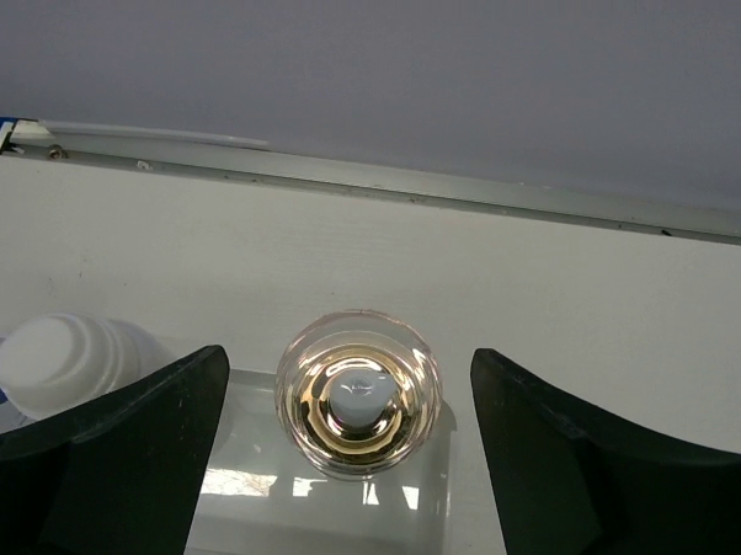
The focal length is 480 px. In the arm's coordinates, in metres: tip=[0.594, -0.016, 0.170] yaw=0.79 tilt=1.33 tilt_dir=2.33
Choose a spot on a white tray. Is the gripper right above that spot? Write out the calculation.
White tray: pixel (324, 542)
Where the gripper would land: (349, 357)
Offset right in the image ≈ -0.004 m
Offset up in the image ≈ -0.055 m
Image right, in the arm's axes = (cos(yaw), sin(yaw)) = (cos(0.79), sin(0.79)) = (0.704, 0.710)
Image up, in the arm's axes = (-sin(yaw), cos(yaw)) = (-0.710, 0.704)
Move = offset right × image right + offset up × image up = -0.004 × (0.704, 0.710) + (-0.055) × (-0.710, 0.704) = (0.036, -0.042) m
Target = tip + move = (0.594, -0.016) + (0.036, -0.042) = (0.630, -0.058) m
Distance to move = √(0.036² + (-0.042)²) = 0.055 m
Lined up (within 0.02 m)? 0.055 ≥ 0.02, so no
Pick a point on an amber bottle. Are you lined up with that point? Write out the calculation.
Amber bottle: pixel (357, 394)
Where the gripper would land: (349, 357)
Offset right in the image ≈ 0.002 m
Offset up in the image ≈ -0.016 m
Image right, in the arm's axes = (cos(yaw), sin(yaw)) = (cos(0.79), sin(0.79)) = (0.704, 0.710)
Image up, in the arm's axes = (-sin(yaw), cos(yaw)) = (-0.710, 0.704)
Move = offset right × image right + offset up × image up = 0.002 × (0.704, 0.710) + (-0.016) × (-0.710, 0.704) = (0.013, -0.010) m
Target = tip + move = (0.594, -0.016) + (0.013, -0.010) = (0.607, -0.026) m
Distance to move = √(0.013² + (-0.010)²) = 0.016 m
Lined up (within 0.02 m)? 0.016 < 0.02, so yes
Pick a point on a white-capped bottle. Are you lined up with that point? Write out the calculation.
White-capped bottle: pixel (58, 362)
Where the gripper would land: (349, 357)
Offset right in the image ≈ -0.078 m
Offset up in the image ≈ -0.010 m
Image right, in the arm's axes = (cos(yaw), sin(yaw)) = (cos(0.79), sin(0.79)) = (0.704, 0.710)
Image up, in the arm's axes = (-sin(yaw), cos(yaw)) = (-0.710, 0.704)
Move = offset right × image right + offset up × image up = -0.078 × (0.704, 0.710) + (-0.010) × (-0.710, 0.704) = (-0.048, -0.062) m
Target = tip + move = (0.594, -0.016) + (-0.048, -0.062) = (0.546, -0.078) m
Distance to move = √((-0.048)² + (-0.062)²) = 0.078 m
Lined up (within 0.02 m)? 0.078 ≥ 0.02, so no
